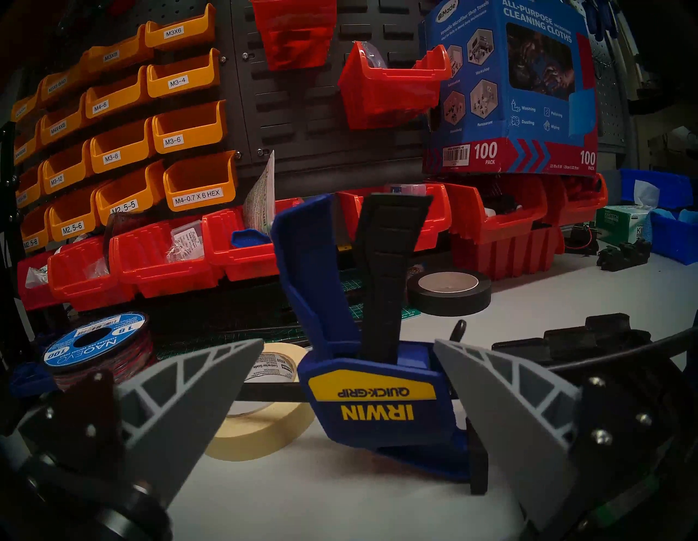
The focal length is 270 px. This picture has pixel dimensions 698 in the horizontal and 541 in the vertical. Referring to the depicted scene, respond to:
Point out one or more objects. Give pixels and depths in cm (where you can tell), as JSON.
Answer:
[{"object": "black tape roll", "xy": [449, 291], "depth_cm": 32.8}, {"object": "blue clamp", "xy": [377, 404], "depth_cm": 11.8}, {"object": "wire spool", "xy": [97, 339]}, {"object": "masking tape roll", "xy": [264, 416], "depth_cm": 17.1}]

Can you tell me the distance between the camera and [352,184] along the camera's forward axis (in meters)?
0.452

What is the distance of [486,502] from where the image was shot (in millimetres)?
118

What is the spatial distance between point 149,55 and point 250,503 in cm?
52.1

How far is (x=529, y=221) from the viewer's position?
12.07 inches

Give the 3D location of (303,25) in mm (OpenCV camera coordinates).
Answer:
(-49, -269, 247)

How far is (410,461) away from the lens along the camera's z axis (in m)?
0.140

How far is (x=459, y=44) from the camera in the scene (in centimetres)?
27.1

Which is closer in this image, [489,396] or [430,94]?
[489,396]

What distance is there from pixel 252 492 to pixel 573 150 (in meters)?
0.456

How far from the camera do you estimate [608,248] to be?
36.5 cm

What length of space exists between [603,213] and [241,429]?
0.753m

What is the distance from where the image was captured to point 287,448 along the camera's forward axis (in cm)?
17.2

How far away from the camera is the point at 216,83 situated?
31.5 centimetres

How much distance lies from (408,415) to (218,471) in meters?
0.138

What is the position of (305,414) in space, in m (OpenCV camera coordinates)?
(-0.031, 0.104, 0.185)

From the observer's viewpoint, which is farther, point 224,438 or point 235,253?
point 235,253
